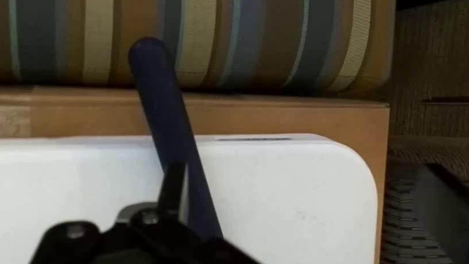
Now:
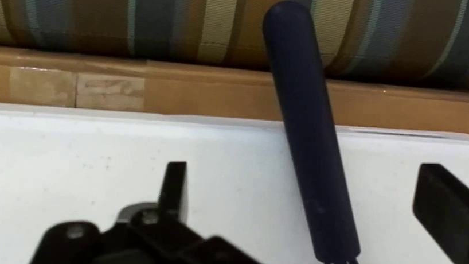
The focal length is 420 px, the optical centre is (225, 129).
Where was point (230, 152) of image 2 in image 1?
[110, 167]
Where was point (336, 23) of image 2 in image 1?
[202, 47]
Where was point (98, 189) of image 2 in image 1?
out of view
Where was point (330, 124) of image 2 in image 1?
[190, 137]
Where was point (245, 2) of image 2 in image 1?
[121, 32]
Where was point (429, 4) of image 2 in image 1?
[277, 29]
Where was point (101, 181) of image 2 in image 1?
out of view
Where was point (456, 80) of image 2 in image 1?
[308, 88]
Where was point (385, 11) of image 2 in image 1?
[242, 36]
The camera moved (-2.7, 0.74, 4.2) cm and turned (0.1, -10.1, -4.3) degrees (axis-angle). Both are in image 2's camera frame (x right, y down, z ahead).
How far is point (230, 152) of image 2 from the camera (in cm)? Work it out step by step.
Same point in image 1: (110, 167)
Lens distortion: small
Without the rotation = (110, 167) rotated by (-0.1, 10.1, 4.3) degrees = (184, 161)
Parallax in x = 184 − 230 = -46 px
Pixels from centre = 184 − 225 = -41 px
Depth = (focal length × move right − pixels from centre × move ahead) ÷ parallax = (420 × (-2.7) − (-41) × 4.2) ÷ (-46) = (-1134 − (-172.2)) ÷ (-46) = -961.8 ÷ (-46) = 20.9 cm
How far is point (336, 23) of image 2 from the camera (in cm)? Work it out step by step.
Same point in image 1: (202, 47)
Lens distortion: small
Without the rotation = (202, 47) rotated by (-0.1, 10.1, 4.3) degrees = (283, 48)
Parallax in x = 283 − 336 = -53 px
Pixels from centre = 283 − 225 = 58 px
Depth = (focal length × move right − pixels from centre × move ahead) ÷ parallax = (420 × (-2.7) − 58 × 4.2) ÷ (-53) = (-1134 − 243.6) ÷ (-53) = -1377.6 ÷ (-53) = 26.0 cm
